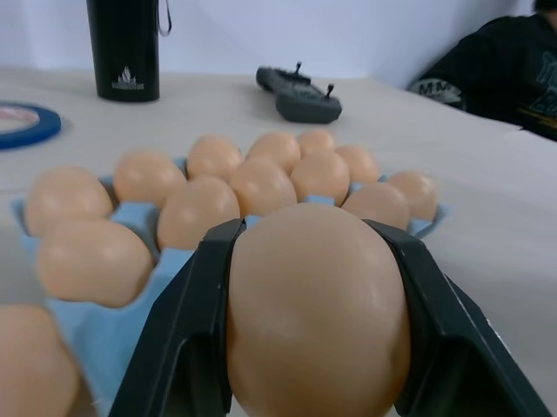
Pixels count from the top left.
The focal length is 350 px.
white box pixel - Not in the image.
viewer distance to the point at (200,254) - 7 centimetres.
distance from camera to the smooth pale orange-tan egg at (318,309) - 6 centimetres.
